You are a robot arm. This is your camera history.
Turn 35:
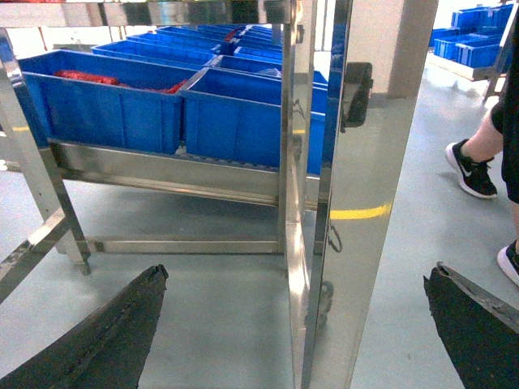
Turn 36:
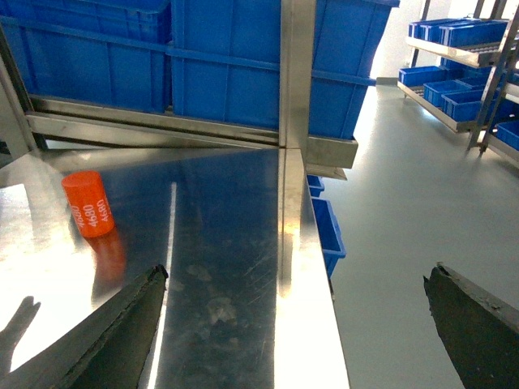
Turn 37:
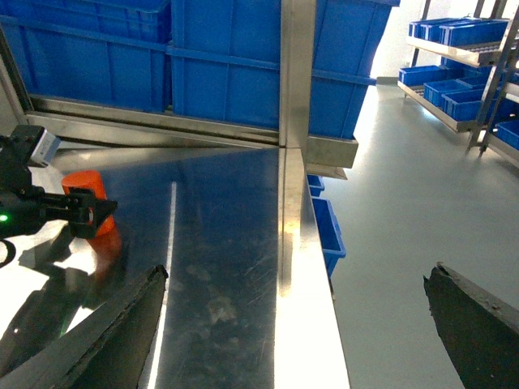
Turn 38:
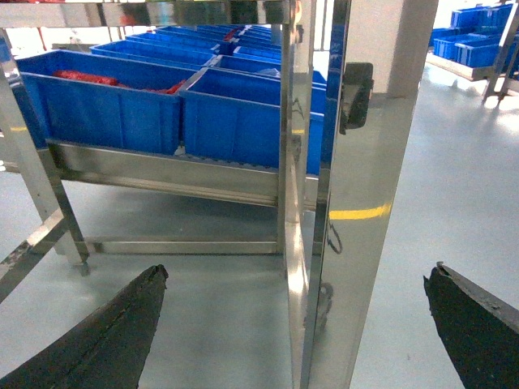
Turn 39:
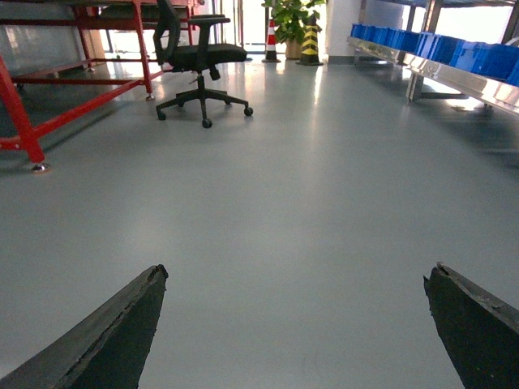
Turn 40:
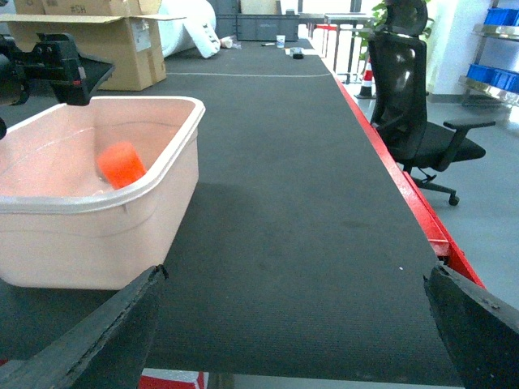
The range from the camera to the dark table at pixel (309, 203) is 21.6 inches.
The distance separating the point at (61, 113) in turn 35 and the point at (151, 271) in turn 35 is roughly 36.2 inches.
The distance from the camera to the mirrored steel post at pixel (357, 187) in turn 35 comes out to 7.2 inches.
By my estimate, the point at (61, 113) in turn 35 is 32.9 inches from the camera.
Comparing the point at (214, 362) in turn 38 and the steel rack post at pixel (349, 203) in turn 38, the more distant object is the point at (214, 362) in turn 38.
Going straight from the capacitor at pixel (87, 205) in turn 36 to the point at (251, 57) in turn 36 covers 19.2 inches.
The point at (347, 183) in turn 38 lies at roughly 7.3 inches from the camera.
